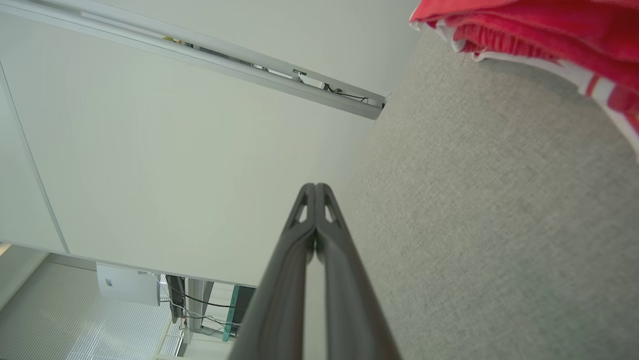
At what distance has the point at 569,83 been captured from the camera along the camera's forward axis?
12.1cm

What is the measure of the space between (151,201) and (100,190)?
0.553 feet

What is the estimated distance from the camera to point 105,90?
0.63 meters

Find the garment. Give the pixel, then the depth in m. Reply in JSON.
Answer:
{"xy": [539, 29], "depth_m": 0.078}

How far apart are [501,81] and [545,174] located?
0.07m

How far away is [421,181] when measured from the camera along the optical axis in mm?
220

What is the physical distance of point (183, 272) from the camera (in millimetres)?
1098

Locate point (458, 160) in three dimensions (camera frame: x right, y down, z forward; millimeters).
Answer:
(106, -12, 183)

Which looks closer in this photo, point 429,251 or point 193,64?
point 429,251

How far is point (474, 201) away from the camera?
0.16 meters

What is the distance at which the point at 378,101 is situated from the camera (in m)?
0.67

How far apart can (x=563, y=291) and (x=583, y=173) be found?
0.06 metres

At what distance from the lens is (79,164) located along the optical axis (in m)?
0.75

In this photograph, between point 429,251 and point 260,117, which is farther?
point 260,117

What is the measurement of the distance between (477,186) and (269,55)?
1.891 ft

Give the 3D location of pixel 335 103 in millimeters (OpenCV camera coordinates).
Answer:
(45, -200, 670)

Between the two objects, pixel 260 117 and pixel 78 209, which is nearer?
pixel 260 117

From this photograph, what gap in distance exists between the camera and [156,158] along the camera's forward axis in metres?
0.75
